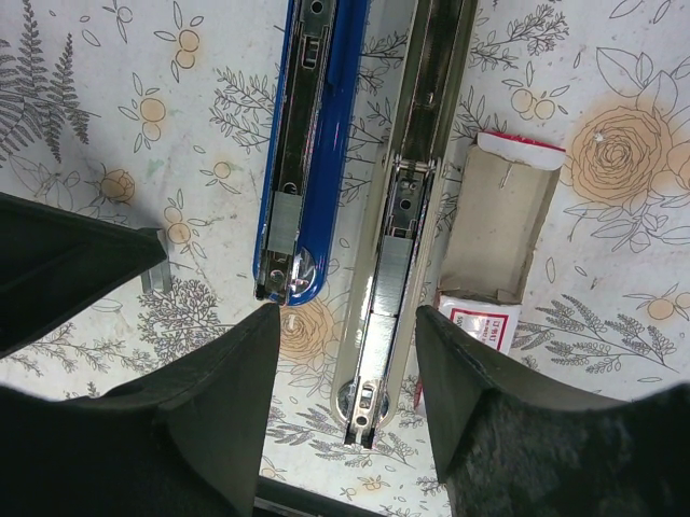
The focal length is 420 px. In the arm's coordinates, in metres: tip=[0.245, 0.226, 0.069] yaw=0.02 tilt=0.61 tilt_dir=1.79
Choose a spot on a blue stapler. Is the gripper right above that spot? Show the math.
Blue stapler: at (325, 29)
Where the gripper would land: (363, 270)
Error right in the picture ≈ -0.012 m
Error up in the picture ≈ 0.099 m
Picture right, in the arm's axes = (cos(yaw), sin(yaw)) = (cos(0.02), sin(0.02)) = (1.000, 0.020)
Picture up, in the arm's axes = (-sin(yaw), cos(yaw)) = (-0.020, 1.000)
Move = error right · picture right + error up · picture up = -0.012 · (1.000, 0.020) + 0.099 · (-0.020, 1.000) = (-0.014, 0.099) m
Goal = tip + move = (0.245, 0.226) + (-0.014, 0.099) = (0.231, 0.325) m
Length of the move = √((-0.014)² + 0.099²) = 0.100 m
Lined up (within 0.02 m)? 0.100 ≥ 0.02, so no
